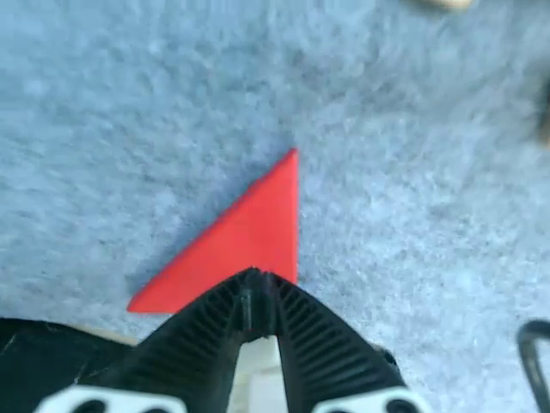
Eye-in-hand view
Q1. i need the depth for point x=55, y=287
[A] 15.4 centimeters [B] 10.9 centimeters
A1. [A] 15.4 centimeters

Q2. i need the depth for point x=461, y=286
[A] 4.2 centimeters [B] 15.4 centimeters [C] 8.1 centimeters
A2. [B] 15.4 centimeters

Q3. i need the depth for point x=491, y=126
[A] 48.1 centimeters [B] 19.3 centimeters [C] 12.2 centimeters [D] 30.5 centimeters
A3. [C] 12.2 centimeters

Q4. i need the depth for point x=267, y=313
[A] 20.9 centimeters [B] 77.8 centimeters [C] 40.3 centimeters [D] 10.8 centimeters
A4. [D] 10.8 centimeters

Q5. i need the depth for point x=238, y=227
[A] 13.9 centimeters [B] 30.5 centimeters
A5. [A] 13.9 centimeters

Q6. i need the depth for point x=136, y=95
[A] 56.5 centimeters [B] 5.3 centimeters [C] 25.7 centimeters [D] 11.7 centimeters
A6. [D] 11.7 centimeters

